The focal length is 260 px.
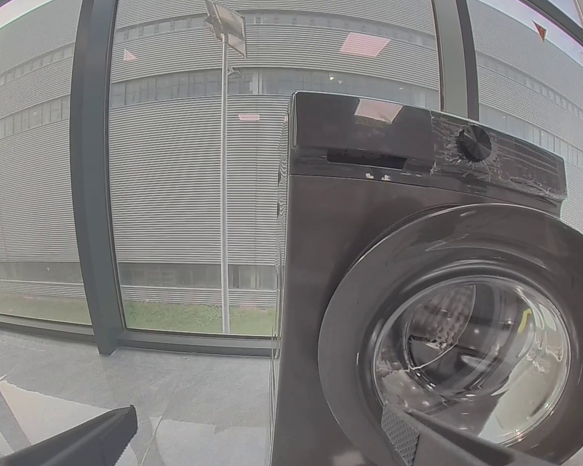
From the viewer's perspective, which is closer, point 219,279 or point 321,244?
point 321,244

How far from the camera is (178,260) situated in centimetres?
103.1

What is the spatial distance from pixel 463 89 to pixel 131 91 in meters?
1.30

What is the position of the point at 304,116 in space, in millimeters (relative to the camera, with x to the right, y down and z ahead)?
(21, -162, 360)

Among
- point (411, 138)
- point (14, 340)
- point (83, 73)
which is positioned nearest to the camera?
point (411, 138)

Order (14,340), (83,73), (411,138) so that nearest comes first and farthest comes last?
(411,138), (83,73), (14,340)

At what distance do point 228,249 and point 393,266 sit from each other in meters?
0.78

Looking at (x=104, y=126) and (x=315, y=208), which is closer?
(x=315, y=208)

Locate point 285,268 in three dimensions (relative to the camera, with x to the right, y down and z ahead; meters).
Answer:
(-0.009, 0.054, 0.398)

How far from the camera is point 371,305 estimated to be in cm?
38.6

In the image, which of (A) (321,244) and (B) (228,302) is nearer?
(A) (321,244)

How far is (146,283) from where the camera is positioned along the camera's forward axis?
1030 mm

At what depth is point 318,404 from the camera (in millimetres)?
436

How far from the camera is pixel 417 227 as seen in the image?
0.38m

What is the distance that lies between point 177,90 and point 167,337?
3.452 feet

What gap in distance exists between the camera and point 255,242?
1.05m

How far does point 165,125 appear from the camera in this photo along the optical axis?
947 mm

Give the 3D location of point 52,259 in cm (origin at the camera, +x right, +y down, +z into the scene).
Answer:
(-113.5, 8.4, 95.2)

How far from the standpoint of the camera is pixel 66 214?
933 mm

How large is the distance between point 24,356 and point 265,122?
4.941ft

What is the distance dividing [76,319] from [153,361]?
0.53 metres

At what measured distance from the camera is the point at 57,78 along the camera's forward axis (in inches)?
32.74

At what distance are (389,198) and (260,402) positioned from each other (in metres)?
0.77
